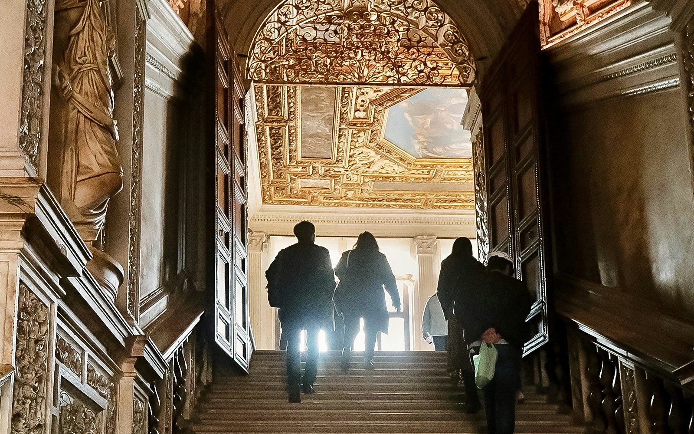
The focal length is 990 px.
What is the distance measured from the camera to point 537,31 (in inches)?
348

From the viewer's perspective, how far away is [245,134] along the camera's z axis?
10297 mm

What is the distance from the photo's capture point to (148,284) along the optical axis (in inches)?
287

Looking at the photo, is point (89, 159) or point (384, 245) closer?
point (89, 159)

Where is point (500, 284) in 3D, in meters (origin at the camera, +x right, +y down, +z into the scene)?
(1.04, 0.45, 6.71)

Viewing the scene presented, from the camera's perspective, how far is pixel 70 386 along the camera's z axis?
173 inches

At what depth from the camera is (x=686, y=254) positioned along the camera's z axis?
6832mm

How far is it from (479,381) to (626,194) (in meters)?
2.31

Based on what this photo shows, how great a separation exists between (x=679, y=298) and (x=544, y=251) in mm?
1512

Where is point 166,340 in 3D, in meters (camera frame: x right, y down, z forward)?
(-1.22, 0.83, 6.66)

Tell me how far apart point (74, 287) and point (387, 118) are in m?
11.8

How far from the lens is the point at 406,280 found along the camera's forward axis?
21.0 m

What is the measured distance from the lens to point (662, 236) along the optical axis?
7.19 metres

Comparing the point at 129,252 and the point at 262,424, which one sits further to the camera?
the point at 262,424

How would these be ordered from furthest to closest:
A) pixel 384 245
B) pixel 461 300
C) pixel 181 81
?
pixel 384 245 → pixel 181 81 → pixel 461 300

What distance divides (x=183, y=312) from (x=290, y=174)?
1048 cm

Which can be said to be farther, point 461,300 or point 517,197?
point 517,197

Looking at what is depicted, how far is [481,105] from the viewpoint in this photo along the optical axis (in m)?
10.7

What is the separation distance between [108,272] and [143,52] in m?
1.73

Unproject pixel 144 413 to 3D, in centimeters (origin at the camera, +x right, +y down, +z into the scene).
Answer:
(-121, 117, 588)

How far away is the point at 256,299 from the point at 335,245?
2.14m

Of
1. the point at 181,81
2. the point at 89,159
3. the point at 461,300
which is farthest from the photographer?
the point at 181,81

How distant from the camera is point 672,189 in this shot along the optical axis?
711 cm
